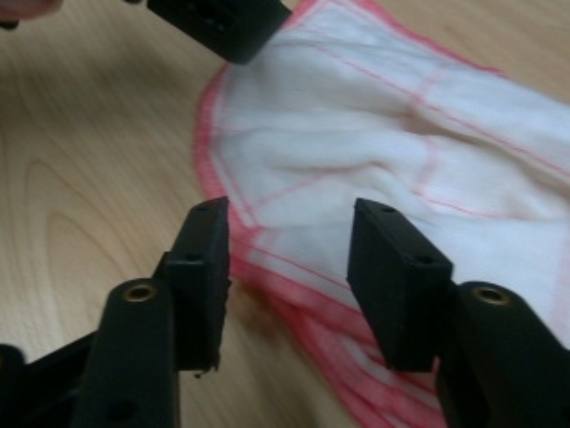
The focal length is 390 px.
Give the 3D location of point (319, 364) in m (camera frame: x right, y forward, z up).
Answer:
(0.011, 0.121, -0.046)

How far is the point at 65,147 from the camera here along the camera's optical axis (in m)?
0.152

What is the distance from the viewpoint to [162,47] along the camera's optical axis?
19.1 cm

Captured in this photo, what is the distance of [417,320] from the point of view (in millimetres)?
74

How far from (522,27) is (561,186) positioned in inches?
5.43

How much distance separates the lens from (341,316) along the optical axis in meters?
0.100

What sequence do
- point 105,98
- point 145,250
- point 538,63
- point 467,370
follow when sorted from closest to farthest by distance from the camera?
point 467,370, point 145,250, point 105,98, point 538,63

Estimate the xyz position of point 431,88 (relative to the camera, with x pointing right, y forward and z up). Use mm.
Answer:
(54, 149, 47)

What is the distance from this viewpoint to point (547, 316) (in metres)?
0.114

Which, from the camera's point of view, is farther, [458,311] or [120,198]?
[120,198]

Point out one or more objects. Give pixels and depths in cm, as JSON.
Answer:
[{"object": "layered red hem", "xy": [296, 293], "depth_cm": 11.5}]

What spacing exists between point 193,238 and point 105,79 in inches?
5.34

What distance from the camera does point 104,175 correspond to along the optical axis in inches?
5.82

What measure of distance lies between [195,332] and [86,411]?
2.8cm

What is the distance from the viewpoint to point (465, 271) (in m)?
0.117

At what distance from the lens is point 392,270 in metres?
0.077

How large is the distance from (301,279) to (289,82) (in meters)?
0.090
